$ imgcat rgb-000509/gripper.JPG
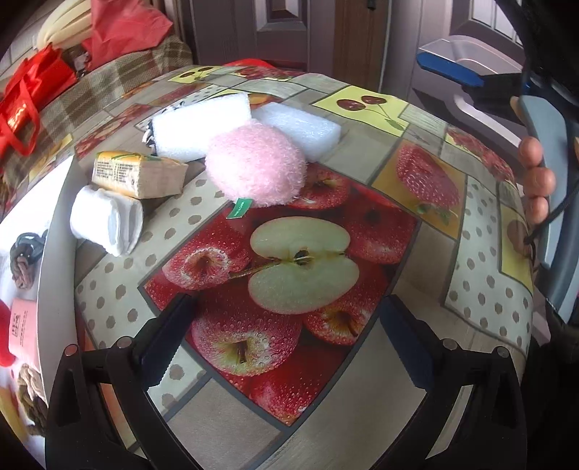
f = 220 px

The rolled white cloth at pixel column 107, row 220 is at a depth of 105 mm.
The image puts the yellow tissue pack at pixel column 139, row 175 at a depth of 115 mm.
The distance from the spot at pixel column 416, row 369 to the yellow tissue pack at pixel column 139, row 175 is 176 mm.
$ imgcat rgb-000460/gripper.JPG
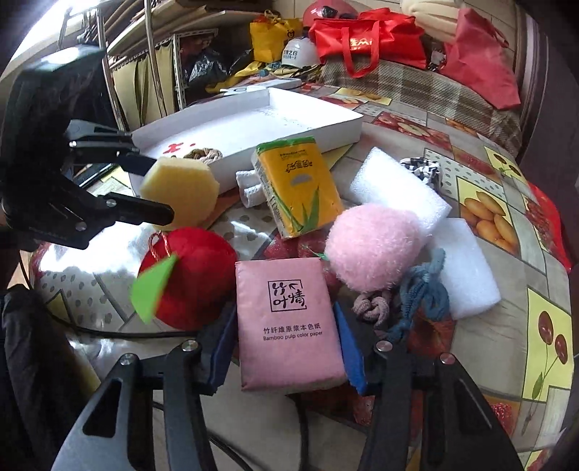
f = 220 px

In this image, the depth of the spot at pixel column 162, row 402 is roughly 96 mm.
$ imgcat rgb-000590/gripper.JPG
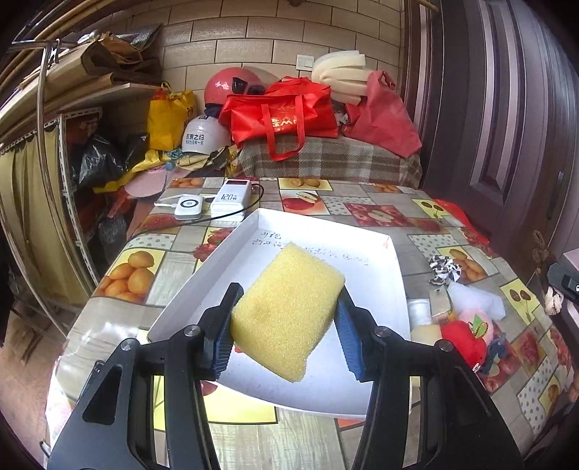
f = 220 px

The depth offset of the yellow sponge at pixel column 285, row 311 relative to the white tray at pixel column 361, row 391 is -80 mm.
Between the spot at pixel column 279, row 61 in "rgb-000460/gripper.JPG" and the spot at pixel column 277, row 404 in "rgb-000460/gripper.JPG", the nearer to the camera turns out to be the spot at pixel column 277, row 404 in "rgb-000460/gripper.JPG".
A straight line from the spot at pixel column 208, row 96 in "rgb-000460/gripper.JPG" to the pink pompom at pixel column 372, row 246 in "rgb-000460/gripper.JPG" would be 1357 mm long.
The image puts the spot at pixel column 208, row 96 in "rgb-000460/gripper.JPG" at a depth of 1027 mm.
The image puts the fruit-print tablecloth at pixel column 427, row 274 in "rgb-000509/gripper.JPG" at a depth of 119 mm.
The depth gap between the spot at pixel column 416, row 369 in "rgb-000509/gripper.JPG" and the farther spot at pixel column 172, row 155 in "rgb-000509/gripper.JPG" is 100 mm.
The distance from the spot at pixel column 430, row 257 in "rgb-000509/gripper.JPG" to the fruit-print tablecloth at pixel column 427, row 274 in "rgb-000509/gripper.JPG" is 13 mm.
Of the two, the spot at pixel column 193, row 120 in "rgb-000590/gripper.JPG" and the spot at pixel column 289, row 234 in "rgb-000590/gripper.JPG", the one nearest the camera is the spot at pixel column 289, row 234 in "rgb-000590/gripper.JPG".
